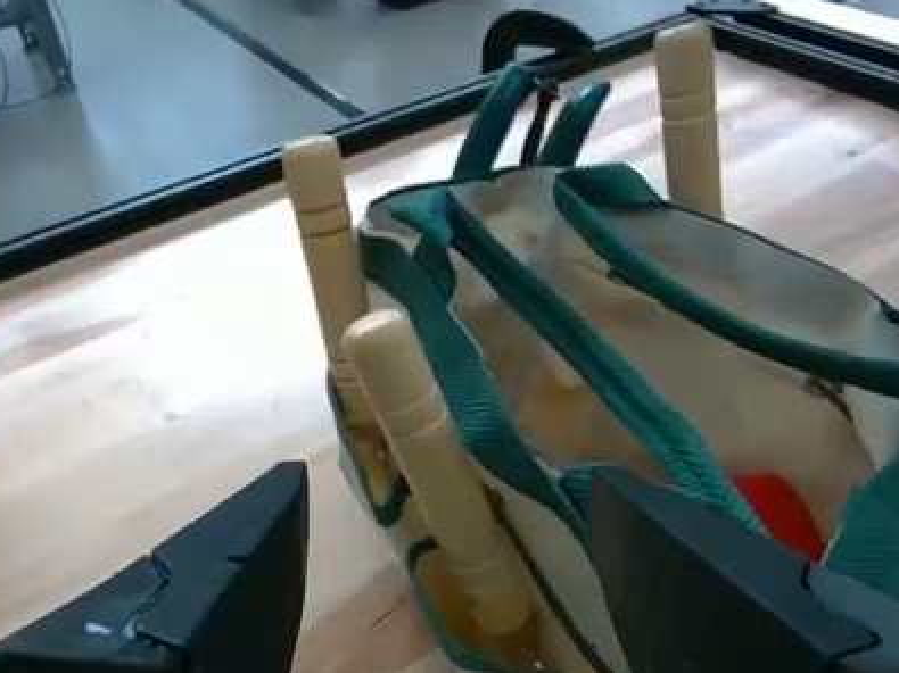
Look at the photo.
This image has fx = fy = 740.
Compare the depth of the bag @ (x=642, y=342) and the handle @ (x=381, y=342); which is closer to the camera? The handle
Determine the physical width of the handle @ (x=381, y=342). Around 1.7cm
